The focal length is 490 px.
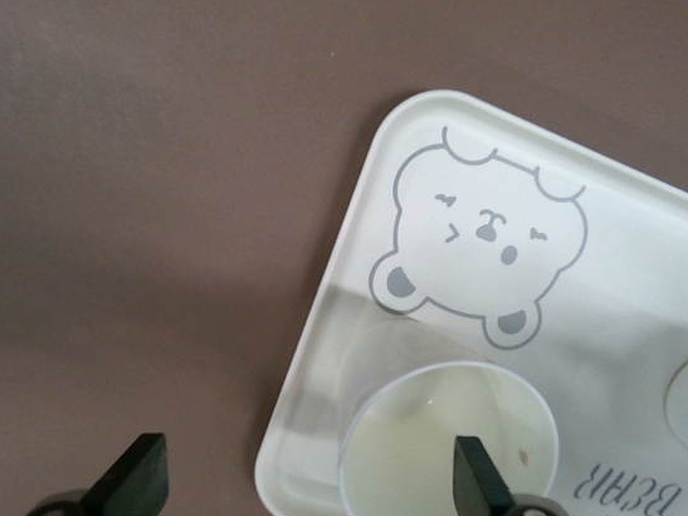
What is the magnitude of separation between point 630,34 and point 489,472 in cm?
21.6

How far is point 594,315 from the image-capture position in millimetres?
250

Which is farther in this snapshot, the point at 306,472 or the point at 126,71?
the point at 306,472

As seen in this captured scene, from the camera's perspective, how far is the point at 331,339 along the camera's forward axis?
232 mm

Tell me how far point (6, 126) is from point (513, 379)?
0.756ft

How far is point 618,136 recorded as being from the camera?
0.239m

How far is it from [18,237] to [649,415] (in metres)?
0.330

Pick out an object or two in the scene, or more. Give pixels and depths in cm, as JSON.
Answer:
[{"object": "tray", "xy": [639, 262], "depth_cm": 24.9}]

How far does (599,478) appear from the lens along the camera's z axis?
268mm

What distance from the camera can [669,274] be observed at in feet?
0.828

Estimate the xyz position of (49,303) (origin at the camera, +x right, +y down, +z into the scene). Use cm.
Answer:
(-13.2, 2.1, 21.5)

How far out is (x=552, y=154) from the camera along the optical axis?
232 millimetres

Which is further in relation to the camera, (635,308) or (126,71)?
(635,308)

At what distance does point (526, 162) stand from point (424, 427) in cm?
13.4

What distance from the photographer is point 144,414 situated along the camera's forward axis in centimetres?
22.9

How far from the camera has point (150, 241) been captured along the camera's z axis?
0.217 metres

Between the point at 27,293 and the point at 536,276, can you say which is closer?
the point at 27,293

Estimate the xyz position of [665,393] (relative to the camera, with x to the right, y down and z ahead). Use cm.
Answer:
(17.8, 7.5, 26.4)
